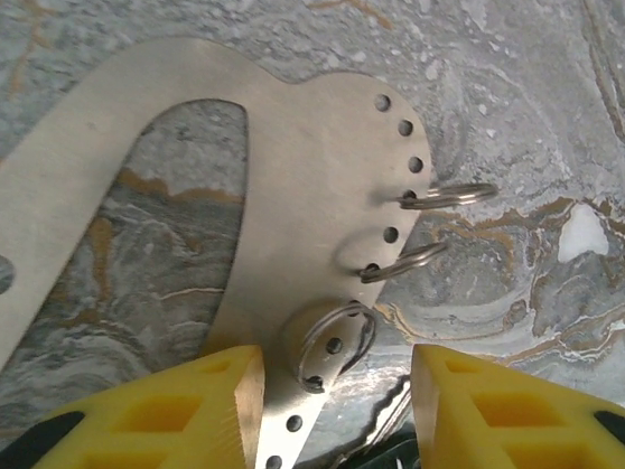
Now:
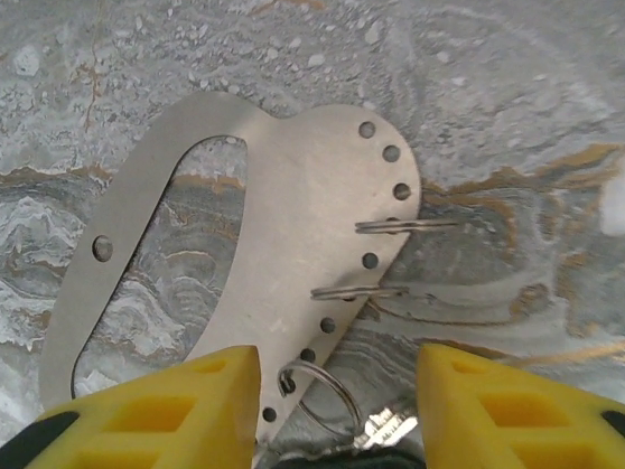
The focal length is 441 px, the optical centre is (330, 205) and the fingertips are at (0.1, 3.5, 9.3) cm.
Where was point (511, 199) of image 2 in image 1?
[513, 235]
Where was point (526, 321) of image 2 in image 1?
[511, 329]
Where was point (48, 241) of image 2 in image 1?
out of view
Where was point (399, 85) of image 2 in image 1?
[448, 126]
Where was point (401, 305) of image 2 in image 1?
[430, 327]
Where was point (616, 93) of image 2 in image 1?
[575, 162]
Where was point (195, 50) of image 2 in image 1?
[231, 27]
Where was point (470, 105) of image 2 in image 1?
[496, 155]
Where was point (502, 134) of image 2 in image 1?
[513, 182]
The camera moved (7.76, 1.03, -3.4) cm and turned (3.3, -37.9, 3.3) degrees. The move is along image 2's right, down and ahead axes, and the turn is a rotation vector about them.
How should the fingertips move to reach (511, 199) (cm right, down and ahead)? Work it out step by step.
Match in image 1: (513, 235)
Lens distortion: small
Without the rotation = (513, 235) rotated by (-3.3, 37.9, -3.3) degrees = (1118, 266)
Shift in x = 1118 - 511 = 607 px
Pixels from centre = 1118 - 330 = 788 px
Depth = (focal length * move right - pixels from centre * move ahead) / shift = (441 * 7.76 - 788 * (-3.4)) / 607 = (3422.16 - (-2679.2)) / 607 = 6101.36 / 607 = 10.1 cm
Right of the camera = (x - centre x) * depth / focal length = (511 - 330) * 10.1 / 441 = 4.1 cm
Down from the camera = (y - centre y) * depth / focal length = (199 - 205) * 10.1 / 441 = -0.1 cm
Offset = (right, down, depth) - fingertips = (4.1, -0.1, 10.1) - (0.1, 3.5, 9.3) = (4.0, -3.6, 0.8) cm
Between the fingers? no
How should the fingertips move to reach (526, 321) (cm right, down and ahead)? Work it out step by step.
Match in image 1: (511, 329)
Lens distortion: small
Without the rotation = (511, 329) rotated by (-3.3, 37.9, -3.3) degrees = (1140, 449)
Shift in x = 1140 - 526 = 614 px
Pixels from centre = 1140 - 330 = 810 px
Depth = (focal length * move right - pixels from centre * move ahead) / shift = (441 * 7.76 - 810 * (-3.4)) / 614 = (3422.16 - (-2754)) / 614 = 6176.16 / 614 = 10.1 cm
Right of the camera = (x - centre x) * depth / focal length = (526 - 330) * 10.1 / 441 = 4.5 cm
Down from the camera = (y - centre y) * depth / focal length = (321 - 205) * 10.1 / 441 = 2.7 cm
Offset = (right, down, depth) - fingertips = (4.5, 2.7, 10.1) - (0.1, 3.5, 9.3) = (4.4, -0.8, 0.8) cm
Between the fingers? maybe
